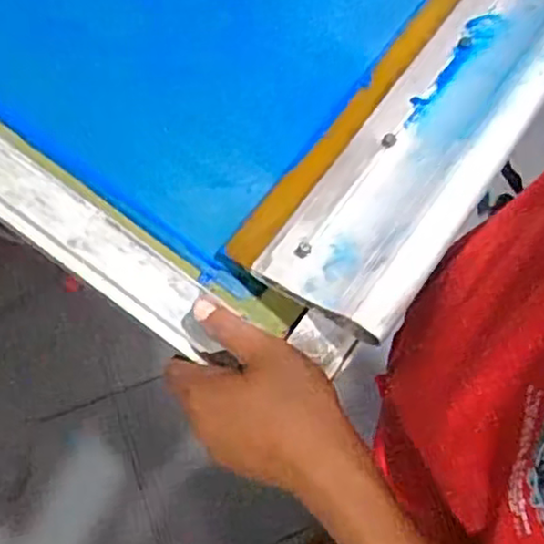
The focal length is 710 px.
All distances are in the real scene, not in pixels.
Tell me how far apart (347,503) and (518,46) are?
32.1cm

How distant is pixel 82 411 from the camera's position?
1.582m

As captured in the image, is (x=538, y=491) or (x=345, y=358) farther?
(x=345, y=358)

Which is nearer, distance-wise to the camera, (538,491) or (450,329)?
(538,491)

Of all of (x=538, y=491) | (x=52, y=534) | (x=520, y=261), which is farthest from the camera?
(x=52, y=534)

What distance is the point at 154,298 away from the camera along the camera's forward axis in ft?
1.436

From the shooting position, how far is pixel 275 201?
47.0 centimetres

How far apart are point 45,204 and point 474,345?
0.271m

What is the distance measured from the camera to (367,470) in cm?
37.2

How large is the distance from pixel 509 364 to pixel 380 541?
4.53 inches

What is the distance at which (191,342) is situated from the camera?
433 mm

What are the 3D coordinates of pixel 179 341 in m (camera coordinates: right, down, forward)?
(-0.056, 0.042, 0.432)

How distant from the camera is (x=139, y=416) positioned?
5.221 feet

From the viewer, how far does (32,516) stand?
4.938ft

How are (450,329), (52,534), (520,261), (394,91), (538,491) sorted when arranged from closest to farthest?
(538,491)
(520,261)
(450,329)
(394,91)
(52,534)

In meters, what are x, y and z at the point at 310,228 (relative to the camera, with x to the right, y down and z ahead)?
(0.024, -0.028, 0.447)

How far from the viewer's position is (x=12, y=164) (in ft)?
1.490

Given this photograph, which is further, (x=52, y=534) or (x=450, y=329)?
(x=52, y=534)

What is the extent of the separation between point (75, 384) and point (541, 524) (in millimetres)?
1418

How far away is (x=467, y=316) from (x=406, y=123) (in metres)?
0.154

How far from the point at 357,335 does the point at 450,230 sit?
87 mm

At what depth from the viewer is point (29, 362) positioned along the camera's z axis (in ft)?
5.203

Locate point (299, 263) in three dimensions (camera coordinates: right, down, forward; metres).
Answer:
(0.017, -0.005, 0.438)
